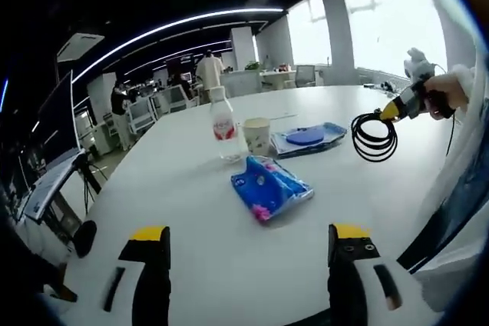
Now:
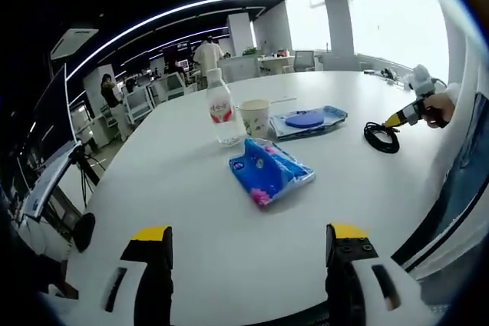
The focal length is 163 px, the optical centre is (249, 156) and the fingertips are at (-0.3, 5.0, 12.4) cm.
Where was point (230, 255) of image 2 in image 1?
[231, 267]
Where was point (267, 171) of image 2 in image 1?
[268, 187]
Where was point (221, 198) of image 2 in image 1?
[223, 213]
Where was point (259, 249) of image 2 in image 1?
[260, 262]
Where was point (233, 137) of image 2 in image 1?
[235, 153]
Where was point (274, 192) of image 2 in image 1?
[274, 208]
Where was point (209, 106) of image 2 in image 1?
[212, 123]
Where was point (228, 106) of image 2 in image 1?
[231, 124]
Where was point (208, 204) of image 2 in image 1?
[210, 218]
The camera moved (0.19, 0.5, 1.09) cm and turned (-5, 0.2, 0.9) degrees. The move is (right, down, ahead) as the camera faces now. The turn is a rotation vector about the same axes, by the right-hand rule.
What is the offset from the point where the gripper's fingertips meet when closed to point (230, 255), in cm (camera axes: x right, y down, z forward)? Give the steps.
In image 1: (231, 267)
Lens distortion: too large to triangulate
Depth: about 17.5 cm
Right of the camera: about -2.3 cm
Down from the camera: about 12.4 cm
Offset = (right, down, depth) - fingertips = (-2.3, 12.4, 17.5) - (-0.3, 5.0, 12.4) = (-2.0, 7.4, 5.1) cm
Between the fingers? no
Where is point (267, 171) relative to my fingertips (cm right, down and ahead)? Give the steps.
In image 1: (268, 187)
Lens distortion: small
Corrected for the turn = (268, 187) rotated by (5, -0.2, -0.9) degrees = (268, 172)
Parallax in x = 268 - 267 = 1 px, too small to triangulate
Depth: about 26.7 cm
Right of the camera = (x - centre x) * depth / focal length = (267 - 249) * 26.7 / 163 = 2.9 cm
Down from the camera = (y - centre y) * depth / focal length = (171 - 156) * 26.7 / 163 = 2.5 cm
Offset = (right, down, depth) - fingertips = (2.9, 2.5, 26.7) - (-0.3, 5.0, 12.4) = (3.2, -2.5, 14.3) cm
Between the fingers? no
